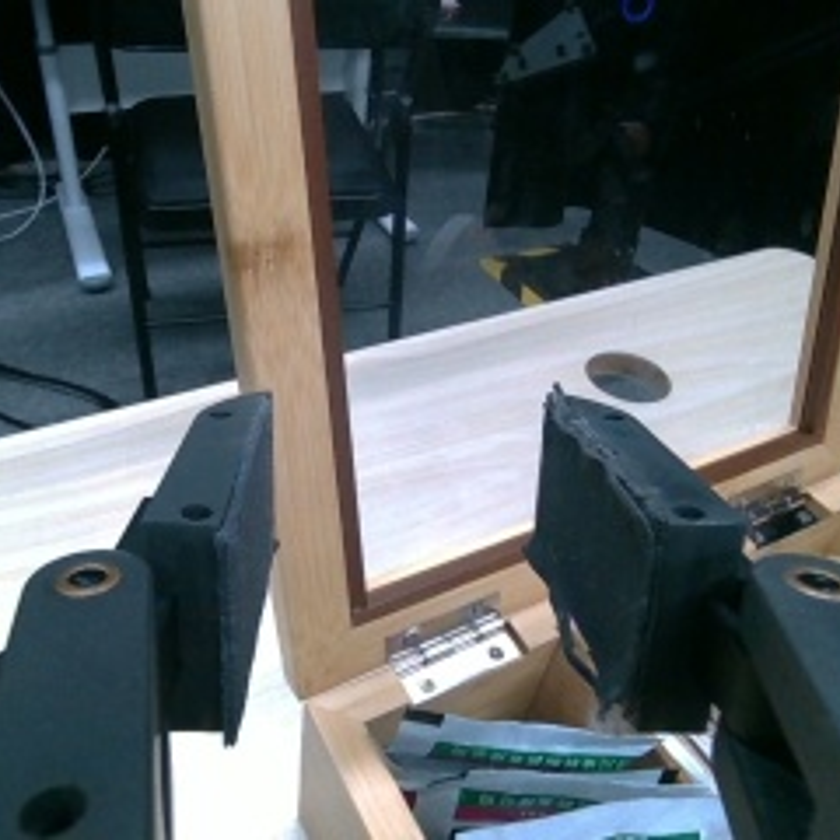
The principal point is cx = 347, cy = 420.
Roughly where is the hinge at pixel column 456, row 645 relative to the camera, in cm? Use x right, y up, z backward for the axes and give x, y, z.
(3.2, -6.5, -21.9)
